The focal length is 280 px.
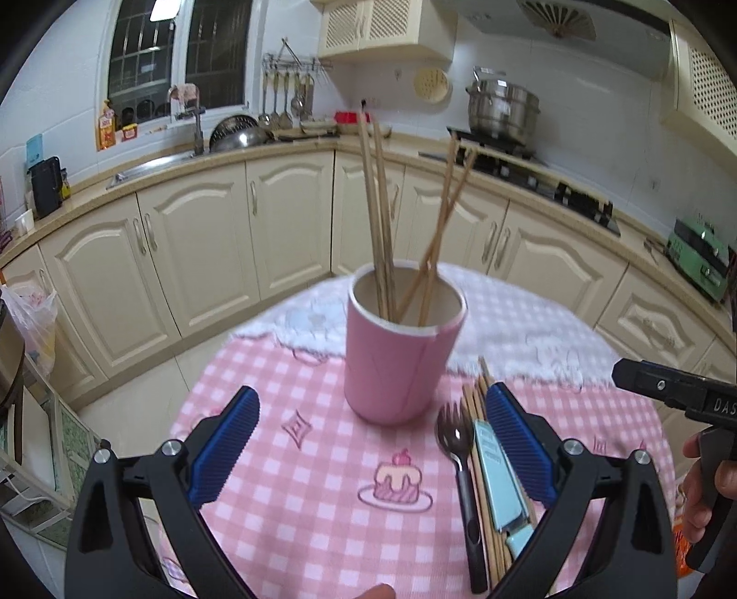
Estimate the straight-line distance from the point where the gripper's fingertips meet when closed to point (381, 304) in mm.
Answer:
89

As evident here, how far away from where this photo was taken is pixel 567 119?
0.825 metres

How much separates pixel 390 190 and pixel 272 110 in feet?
3.224

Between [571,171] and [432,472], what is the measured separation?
1360 mm

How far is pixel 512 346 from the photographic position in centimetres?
30.8

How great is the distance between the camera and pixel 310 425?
8.55 inches

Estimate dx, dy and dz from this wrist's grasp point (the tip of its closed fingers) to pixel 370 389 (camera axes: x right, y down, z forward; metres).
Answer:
(-0.001, 0.024, 0.070)

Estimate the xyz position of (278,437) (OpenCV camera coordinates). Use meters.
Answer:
(-0.076, 0.105, 0.204)

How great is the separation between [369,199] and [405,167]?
0.864 metres

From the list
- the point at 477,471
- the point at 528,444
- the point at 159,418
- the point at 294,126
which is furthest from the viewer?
the point at 294,126

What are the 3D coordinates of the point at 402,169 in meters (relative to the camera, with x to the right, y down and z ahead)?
(0.114, -0.507, 0.951)

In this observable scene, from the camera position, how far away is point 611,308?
604mm

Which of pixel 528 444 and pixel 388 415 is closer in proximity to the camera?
pixel 528 444

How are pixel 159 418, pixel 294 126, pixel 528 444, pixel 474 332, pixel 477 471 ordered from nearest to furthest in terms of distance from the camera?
pixel 528 444, pixel 477 471, pixel 474 332, pixel 159 418, pixel 294 126

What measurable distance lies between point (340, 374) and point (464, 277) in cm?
25.3

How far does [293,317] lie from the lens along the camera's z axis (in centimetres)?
31.6

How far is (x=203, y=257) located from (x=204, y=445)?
1.104 meters

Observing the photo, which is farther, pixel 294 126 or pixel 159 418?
pixel 294 126

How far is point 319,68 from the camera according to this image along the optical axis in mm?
1285

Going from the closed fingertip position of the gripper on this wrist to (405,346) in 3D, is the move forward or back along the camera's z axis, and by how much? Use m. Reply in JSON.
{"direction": "forward", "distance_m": 0.035}

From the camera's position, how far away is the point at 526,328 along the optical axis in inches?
13.21

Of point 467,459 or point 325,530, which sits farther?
point 467,459

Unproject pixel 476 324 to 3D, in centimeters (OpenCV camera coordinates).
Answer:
(12.9, 2.0, 33.6)

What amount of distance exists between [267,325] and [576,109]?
56.49 inches

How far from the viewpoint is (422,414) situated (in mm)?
236

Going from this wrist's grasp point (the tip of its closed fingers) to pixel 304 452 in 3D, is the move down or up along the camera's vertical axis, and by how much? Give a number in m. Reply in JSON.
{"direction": "down", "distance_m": 0.078}

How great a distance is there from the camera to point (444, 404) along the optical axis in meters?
0.246
